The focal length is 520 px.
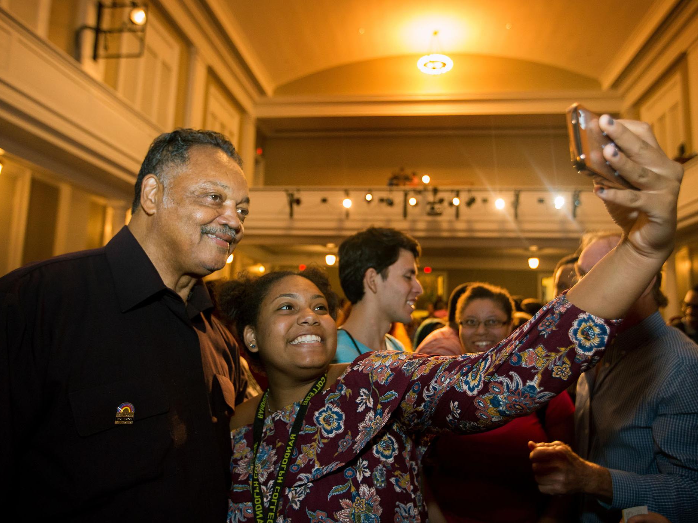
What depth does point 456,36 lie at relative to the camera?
12.6 metres

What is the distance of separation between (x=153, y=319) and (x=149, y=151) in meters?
0.48

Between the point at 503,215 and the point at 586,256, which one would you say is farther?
the point at 503,215

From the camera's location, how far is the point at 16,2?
16.9ft

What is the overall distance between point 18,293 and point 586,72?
14.2 meters

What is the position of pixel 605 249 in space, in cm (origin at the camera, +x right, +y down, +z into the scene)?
(82, -4, 167)

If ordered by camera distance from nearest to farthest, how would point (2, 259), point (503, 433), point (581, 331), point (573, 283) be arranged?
point (581, 331)
point (573, 283)
point (503, 433)
point (2, 259)

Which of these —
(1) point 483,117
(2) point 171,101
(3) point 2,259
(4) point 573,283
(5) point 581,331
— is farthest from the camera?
(1) point 483,117

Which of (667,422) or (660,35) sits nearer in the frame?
(667,422)

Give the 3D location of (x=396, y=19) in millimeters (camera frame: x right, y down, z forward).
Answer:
(1079, -5580, 11917)

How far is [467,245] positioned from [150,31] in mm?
7263

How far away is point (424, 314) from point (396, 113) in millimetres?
5355

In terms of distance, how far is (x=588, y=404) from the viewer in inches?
78.0

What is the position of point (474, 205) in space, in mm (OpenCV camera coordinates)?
(2544, -1141, 10551)

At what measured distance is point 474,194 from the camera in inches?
415

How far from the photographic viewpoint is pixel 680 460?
4.96 ft

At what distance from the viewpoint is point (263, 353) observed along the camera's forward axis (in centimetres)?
172

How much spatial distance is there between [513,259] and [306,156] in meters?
6.64

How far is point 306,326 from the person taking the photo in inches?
64.9

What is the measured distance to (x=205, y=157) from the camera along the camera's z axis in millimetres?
1358

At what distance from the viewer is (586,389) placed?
2.06 metres

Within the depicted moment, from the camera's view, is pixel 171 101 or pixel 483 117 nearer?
pixel 171 101

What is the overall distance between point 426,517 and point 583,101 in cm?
1284
